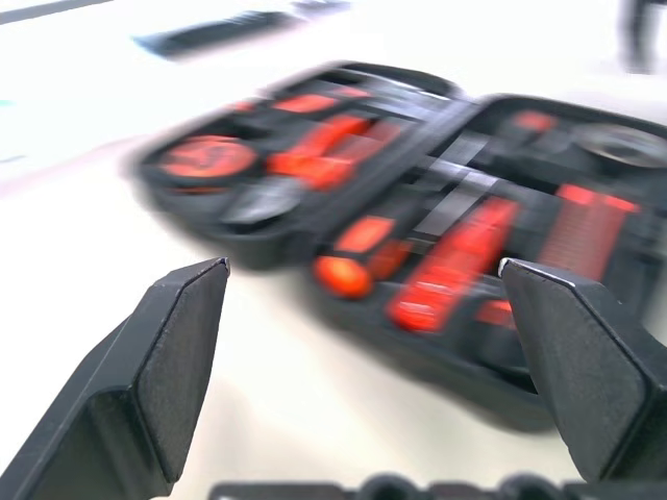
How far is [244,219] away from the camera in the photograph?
0.21 meters

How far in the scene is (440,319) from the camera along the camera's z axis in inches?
6.56

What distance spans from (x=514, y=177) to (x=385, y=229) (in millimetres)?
97

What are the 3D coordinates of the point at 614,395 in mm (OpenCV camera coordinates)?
(44, 23, 64)

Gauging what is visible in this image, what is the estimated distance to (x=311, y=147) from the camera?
260 mm

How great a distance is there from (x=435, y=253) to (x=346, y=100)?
0.18 metres

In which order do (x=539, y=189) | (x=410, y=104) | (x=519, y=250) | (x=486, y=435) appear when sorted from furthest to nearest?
1. (x=410, y=104)
2. (x=539, y=189)
3. (x=519, y=250)
4. (x=486, y=435)

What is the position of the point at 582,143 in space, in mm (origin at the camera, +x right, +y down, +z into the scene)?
(160, -69, 262)

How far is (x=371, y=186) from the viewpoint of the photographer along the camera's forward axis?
23.0 centimetres

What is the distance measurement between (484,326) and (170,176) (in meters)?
0.19

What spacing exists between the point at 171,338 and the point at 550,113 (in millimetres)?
305

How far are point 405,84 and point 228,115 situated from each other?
0.15 metres

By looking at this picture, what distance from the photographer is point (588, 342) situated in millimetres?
71

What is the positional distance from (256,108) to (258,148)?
6.4 cm

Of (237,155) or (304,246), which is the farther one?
(237,155)

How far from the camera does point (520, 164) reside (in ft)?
0.81

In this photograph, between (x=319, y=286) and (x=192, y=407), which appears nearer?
(x=192, y=407)

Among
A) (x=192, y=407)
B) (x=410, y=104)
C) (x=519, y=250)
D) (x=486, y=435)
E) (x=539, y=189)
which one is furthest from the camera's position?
(x=410, y=104)

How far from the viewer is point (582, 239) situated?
0.643 ft

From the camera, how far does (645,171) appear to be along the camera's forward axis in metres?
0.24

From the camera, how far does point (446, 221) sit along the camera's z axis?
20.9cm

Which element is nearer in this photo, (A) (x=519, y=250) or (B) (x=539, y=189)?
(A) (x=519, y=250)

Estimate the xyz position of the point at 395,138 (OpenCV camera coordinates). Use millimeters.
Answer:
(40, -74, 270)
